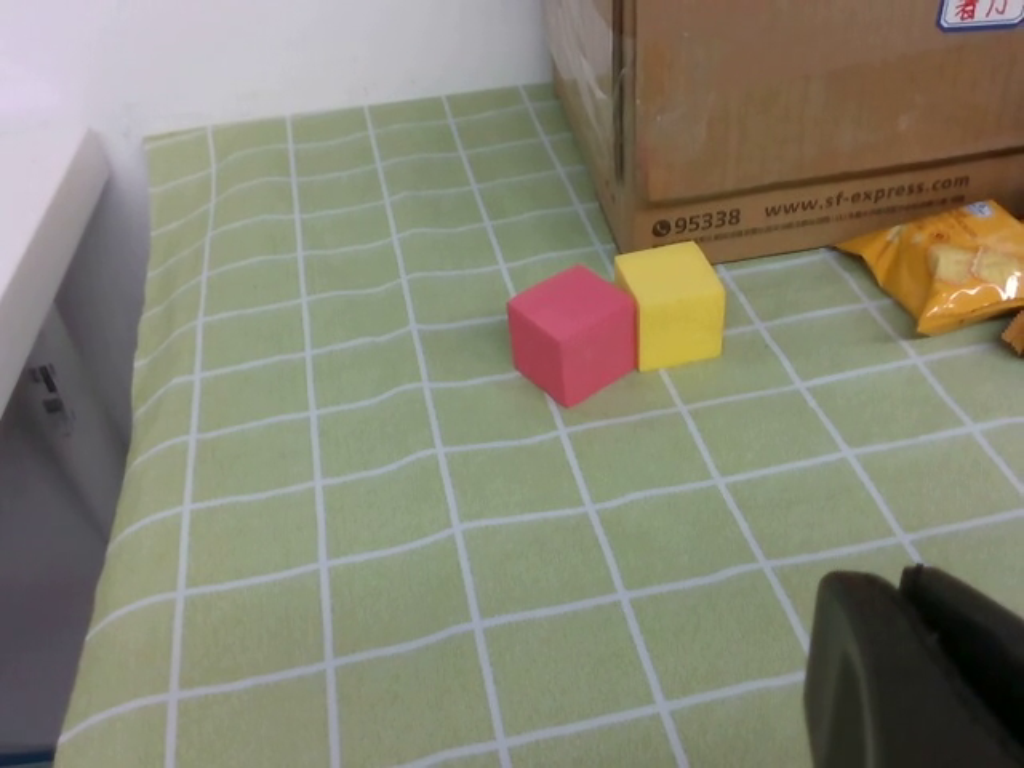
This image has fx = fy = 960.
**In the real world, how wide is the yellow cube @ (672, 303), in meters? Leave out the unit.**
0.036

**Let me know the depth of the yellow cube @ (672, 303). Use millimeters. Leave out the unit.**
387

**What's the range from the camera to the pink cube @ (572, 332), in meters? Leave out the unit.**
0.375

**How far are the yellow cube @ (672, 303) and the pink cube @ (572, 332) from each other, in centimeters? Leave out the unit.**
4.5

